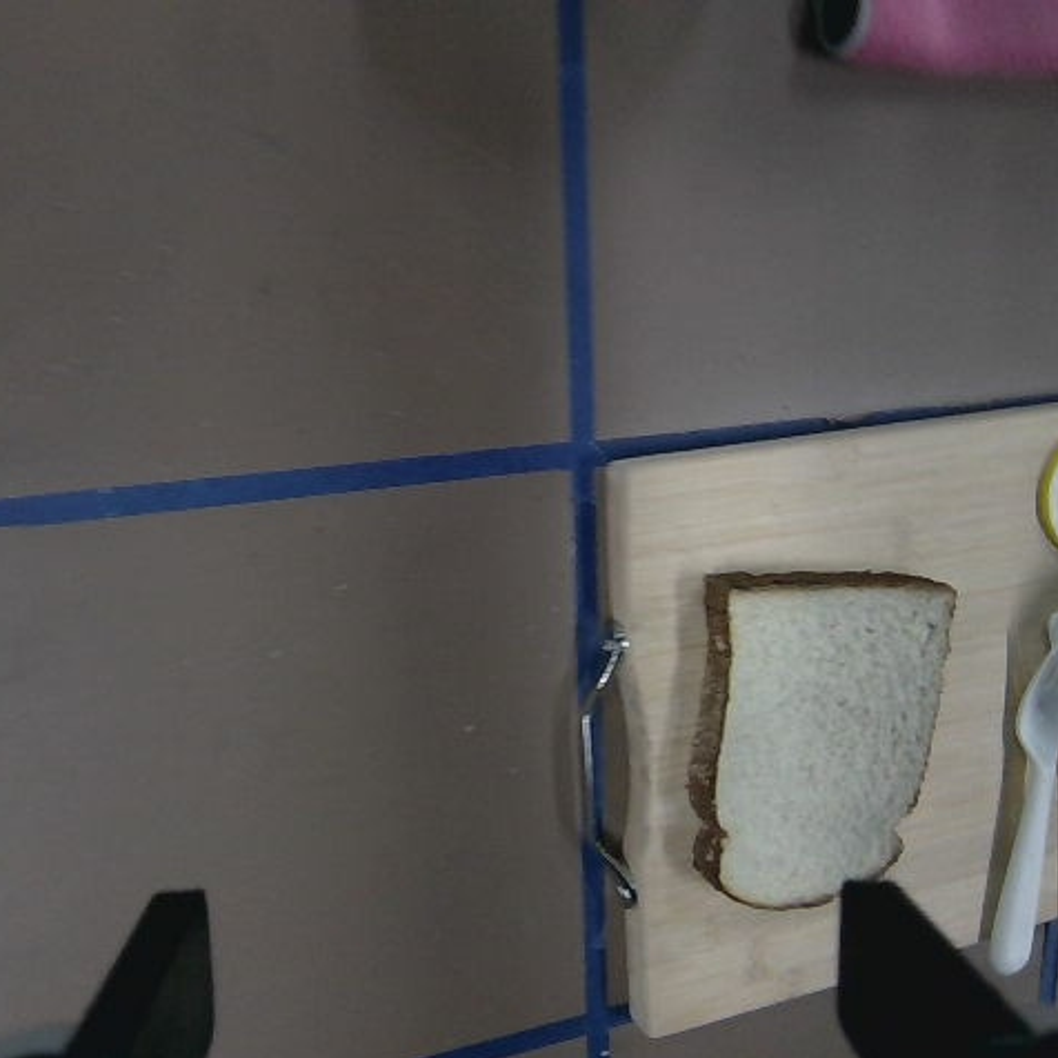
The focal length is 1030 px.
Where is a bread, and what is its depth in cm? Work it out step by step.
Position in the image: (823, 683)
Opposite edges: (804, 906), (831, 574)
Size in the image = √((831 - 804)² + (906 - 574)²) = 333 px
True size ≈ 13.8 cm
Distance = focal length · true size / size in the image = 1030 · 13.8 / 333 = 42.7 cm
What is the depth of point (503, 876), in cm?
40.5
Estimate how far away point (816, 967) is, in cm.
44.1
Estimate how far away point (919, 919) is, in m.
0.129
